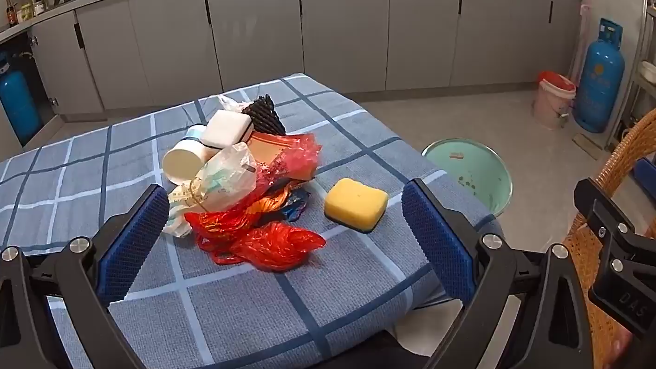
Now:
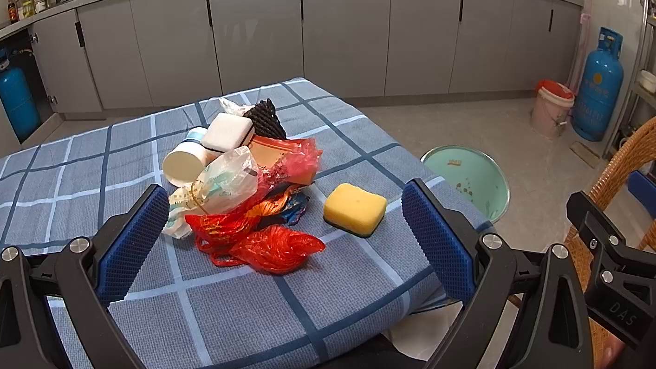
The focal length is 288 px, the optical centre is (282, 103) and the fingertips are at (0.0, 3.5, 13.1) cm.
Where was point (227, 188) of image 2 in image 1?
[225, 185]
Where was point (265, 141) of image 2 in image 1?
[264, 137]
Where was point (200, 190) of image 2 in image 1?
[199, 187]
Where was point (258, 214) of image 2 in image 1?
[258, 210]
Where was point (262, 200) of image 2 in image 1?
[262, 196]
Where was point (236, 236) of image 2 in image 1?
[236, 233]
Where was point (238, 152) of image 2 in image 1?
[236, 148]
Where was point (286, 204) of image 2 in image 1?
[286, 200]
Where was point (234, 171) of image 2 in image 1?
[232, 168]
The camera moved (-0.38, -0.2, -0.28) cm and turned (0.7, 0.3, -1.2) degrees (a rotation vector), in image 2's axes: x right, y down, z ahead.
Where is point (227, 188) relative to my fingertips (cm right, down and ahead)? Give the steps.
Same point in image 1: (225, 185)
Lens distortion: small
Without the rotation = (225, 185) rotated by (-0.7, -0.3, 1.2) degrees = (221, 188)
Parallax in x = 221 − 227 = -6 px, too small to triangulate
Estimated depth ≈ 26.6 cm
Right of the camera ≈ -5.3 cm
Down from the camera ≈ 8.2 cm
From the fingertips = (right, down, depth) − fingertips = (-5.3, 8.2, 26.6) − (0.0, 3.5, 13.1) = (-5.3, 4.7, 13.5) cm
Between the fingers? no
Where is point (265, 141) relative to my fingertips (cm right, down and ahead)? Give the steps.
Same point in image 1: (264, 137)
Lens distortion: small
Without the rotation = (264, 137) rotated by (-0.7, -0.3, 1.2) degrees = (262, 140)
Parallax in x = 262 − 265 = -3 px, too small to triangulate
Estimated depth ≈ 38.7 cm
Right of the camera = (x − centre x) × depth ÷ focal length = (265 − 282) × 38.7 ÷ 288 = -2.3 cm
Down from the camera = (y − centre y) × depth ÷ focal length = (141 − 103) × 38.7 ÷ 288 = 5.1 cm
From the fingertips = (right, down, depth) − fingertips = (-2.3, 5.1, 38.7) − (0.0, 3.5, 13.1) = (-2.3, 1.6, 25.6) cm
Between the fingers? no
